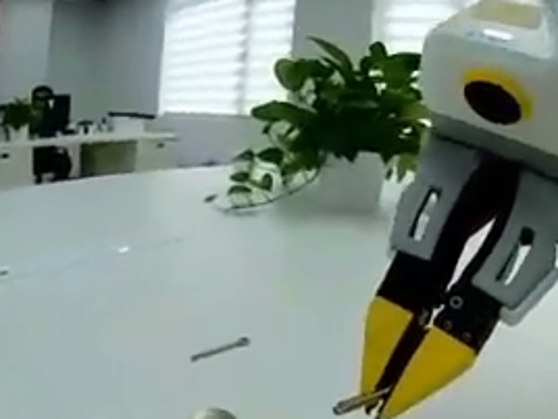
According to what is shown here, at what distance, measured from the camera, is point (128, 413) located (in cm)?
23.4

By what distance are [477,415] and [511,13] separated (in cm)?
25.5

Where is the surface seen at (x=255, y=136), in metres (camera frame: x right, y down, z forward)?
(-0.185, -0.586, 3.477)

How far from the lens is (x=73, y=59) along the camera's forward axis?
499.2cm

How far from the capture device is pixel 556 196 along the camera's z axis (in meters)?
0.156

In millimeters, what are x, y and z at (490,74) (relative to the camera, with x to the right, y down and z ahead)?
(69, -48, 129)

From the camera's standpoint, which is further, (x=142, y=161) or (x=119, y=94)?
(x=119, y=94)

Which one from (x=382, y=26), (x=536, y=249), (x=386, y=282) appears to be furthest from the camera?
(x=382, y=26)

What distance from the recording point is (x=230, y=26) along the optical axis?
3.650 metres

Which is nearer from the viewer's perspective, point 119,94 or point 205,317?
point 205,317

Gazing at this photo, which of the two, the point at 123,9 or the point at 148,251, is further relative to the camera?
the point at 123,9

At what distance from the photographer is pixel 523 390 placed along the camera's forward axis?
0.959 feet

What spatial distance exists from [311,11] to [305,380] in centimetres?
312.9

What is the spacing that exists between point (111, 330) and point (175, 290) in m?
0.102

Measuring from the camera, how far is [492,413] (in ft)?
0.857

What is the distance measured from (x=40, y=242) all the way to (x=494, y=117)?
0.575m

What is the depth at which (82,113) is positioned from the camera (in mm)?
5271

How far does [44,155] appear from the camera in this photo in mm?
3493

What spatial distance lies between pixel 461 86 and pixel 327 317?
293mm

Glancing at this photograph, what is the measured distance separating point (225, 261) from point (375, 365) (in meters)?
0.369

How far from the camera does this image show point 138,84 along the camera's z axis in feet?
15.211

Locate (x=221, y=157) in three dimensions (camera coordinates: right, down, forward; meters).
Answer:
(-0.485, -0.456, 3.753)

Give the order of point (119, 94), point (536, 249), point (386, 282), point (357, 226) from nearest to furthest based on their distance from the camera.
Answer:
1. point (536, 249)
2. point (386, 282)
3. point (357, 226)
4. point (119, 94)
